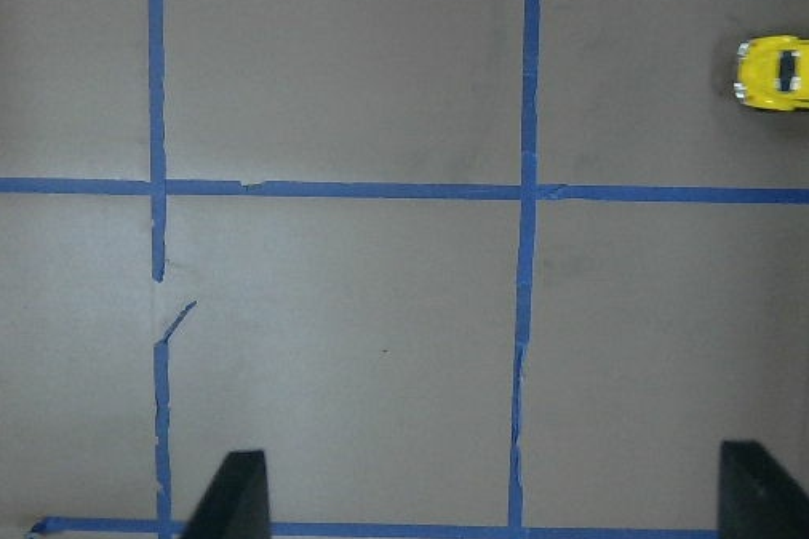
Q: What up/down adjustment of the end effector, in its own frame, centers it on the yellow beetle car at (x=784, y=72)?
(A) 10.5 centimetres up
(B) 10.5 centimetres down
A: (A)
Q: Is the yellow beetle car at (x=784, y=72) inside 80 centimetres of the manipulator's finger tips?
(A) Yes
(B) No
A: (A)
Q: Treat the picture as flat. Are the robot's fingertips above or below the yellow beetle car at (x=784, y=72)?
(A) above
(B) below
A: (B)
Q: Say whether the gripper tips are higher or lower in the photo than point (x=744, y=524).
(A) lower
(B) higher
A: (B)
